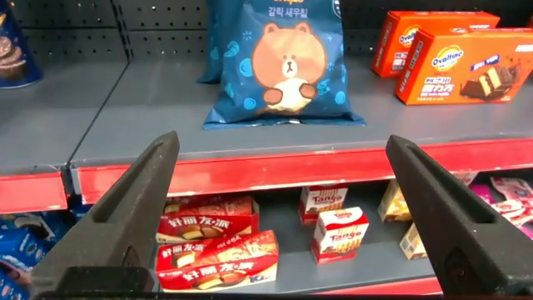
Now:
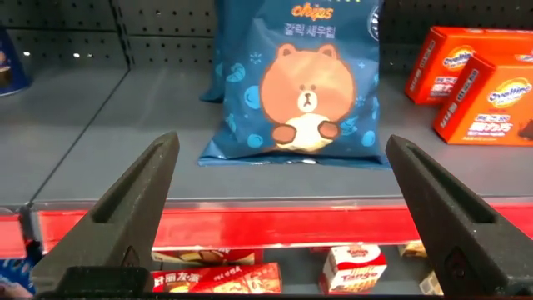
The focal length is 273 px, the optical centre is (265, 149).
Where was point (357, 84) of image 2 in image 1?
[327, 53]
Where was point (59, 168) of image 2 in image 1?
[85, 138]
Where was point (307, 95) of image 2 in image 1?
[289, 63]
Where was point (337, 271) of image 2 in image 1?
[326, 231]
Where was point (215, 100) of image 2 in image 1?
[210, 81]
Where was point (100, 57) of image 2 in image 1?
[102, 52]
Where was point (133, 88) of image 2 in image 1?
[136, 76]
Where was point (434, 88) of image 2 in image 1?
[394, 63]
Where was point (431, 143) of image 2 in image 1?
[395, 107]
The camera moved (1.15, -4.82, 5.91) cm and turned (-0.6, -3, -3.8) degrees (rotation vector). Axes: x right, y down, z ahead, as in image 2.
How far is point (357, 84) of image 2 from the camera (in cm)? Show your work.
Match in image 1: (327, 53)
Lens distortion: small
With the camera's turn undone = (327, 53) rotated by (0.6, 3, 3.8) degrees = (349, 53)
Disparity in y = 53 - 84 = -31 px
Pixels from centre = 53 - 149 = -96 px
Depth = (focal length * move down - pixels from centre * move ahead) / disparity = (273 * (-4.82) - (-96) * 5.91) / (-31) = (-1315.86 - (-567.36)) / (-31) = -748.5 / (-31) = 24.1 cm
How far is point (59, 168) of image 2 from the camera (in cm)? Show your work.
Match in image 1: (85, 138)
Lens distortion: small
With the camera's turn undone = (85, 138) rotated by (0.6, 3, 3.8) degrees = (106, 124)
Disparity in x = 106 - 59 = 47 px
Pixels from centre = 106 - 265 = -159 px
Depth = (focal length * move right - pixels from centre * move ahead) / disparity = (273 * 1.15 - (-159) * 5.91) / 47 = (313.95 - (-939.69)) / 47 = 1253.64 / 47 = 26.7 cm
